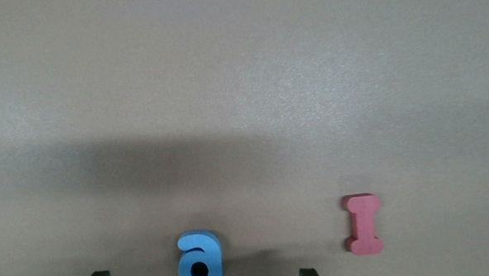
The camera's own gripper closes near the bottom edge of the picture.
Q: What's the left-right separation from the fingertips to the red letter located at (x=362, y=223)? Tell me briefly.
A: Roughly 8.3 centimetres right for the red letter located at (x=362, y=223).
Q: What is the remaining forward travel for the fingers to reach the red letter located at (x=362, y=223)? Answer in a sentence.
A: That'd be 0.9 centimetres.
Q: Using the camera on the wrist, should the hand be nudged up or down to point right at the red letter located at (x=362, y=223)? Answer in a sentence.
A: The gripper should go up.
